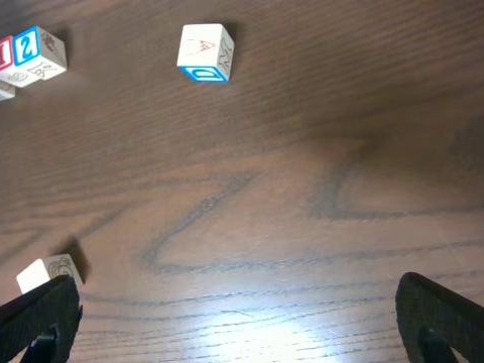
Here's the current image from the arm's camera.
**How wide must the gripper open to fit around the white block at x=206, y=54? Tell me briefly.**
Looks like 3.8 cm.

